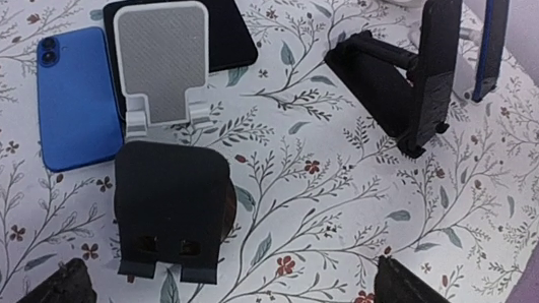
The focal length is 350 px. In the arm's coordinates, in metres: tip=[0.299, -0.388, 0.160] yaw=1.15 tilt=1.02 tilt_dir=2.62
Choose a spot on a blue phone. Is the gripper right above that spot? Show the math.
Blue phone: pixel (80, 131)
Where the gripper would land: (199, 295)
Offset right in the picture ≈ -0.105 m
Offset up in the picture ≈ 0.122 m
Picture right, in the arm's axes = (cos(yaw), sin(yaw)) = (cos(1.15), sin(1.15)) = (0.408, 0.913)
Picture up, in the arm's axes = (-sin(yaw), cos(yaw)) = (-0.913, 0.408)
Move = offset right × picture right + offset up × picture up = -0.105 × (0.408, 0.913) + 0.122 × (-0.913, 0.408) = (-0.154, -0.046) m
Target = tip + move = (0.299, -0.388) + (-0.154, -0.046) = (0.145, -0.434) m
Length of the move = √((-0.154)² + (-0.046)²) = 0.161 m
Lined up (within 0.02 m)? 0.161 ≥ 0.02, so no
